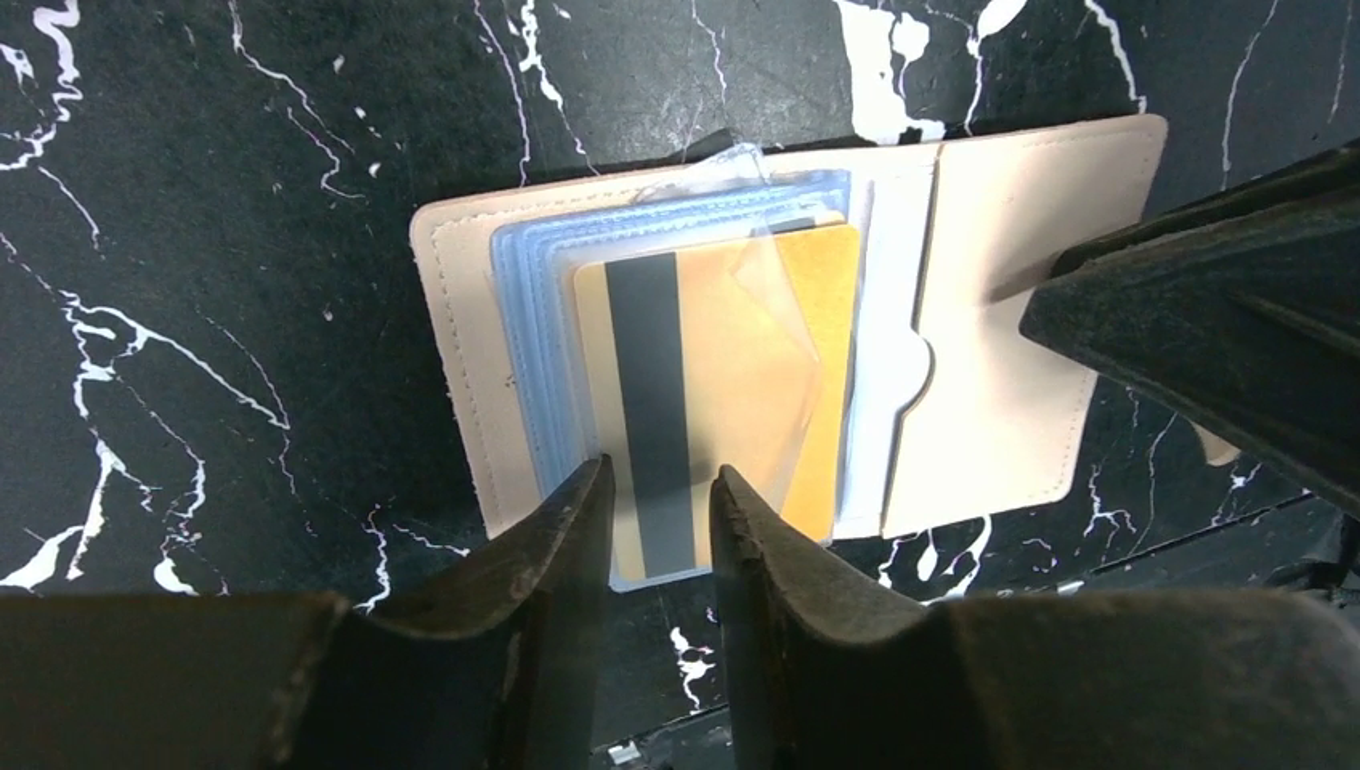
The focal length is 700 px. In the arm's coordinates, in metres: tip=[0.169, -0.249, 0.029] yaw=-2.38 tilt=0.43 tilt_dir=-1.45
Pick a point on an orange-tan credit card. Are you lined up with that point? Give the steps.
Orange-tan credit card: at (752, 385)
Spot straight below the gripper: (647, 453)
Offset right in the image ~ 0.024 m
Offset up in the image ~ 0.015 m
Image right, in the arm's axes = (cos(yaw), sin(yaw)) = (cos(-2.38), sin(-2.38)) = (-0.724, -0.690)
Image up, in the arm's axes = (-sin(yaw), cos(yaw)) = (0.690, -0.724)
Move = offset right * image right + offset up * image up = 0.024 * (-0.724, -0.690) + 0.015 * (0.690, -0.724) = (-0.007, -0.027) m
Goal = tip + move = (0.169, -0.249) + (-0.007, -0.027) = (0.162, -0.276) m
Length of the move = sqrt((-0.007)**2 + (-0.027)**2) = 0.028 m
Lined up (within 0.02 m)? 0.028 >= 0.02, so no
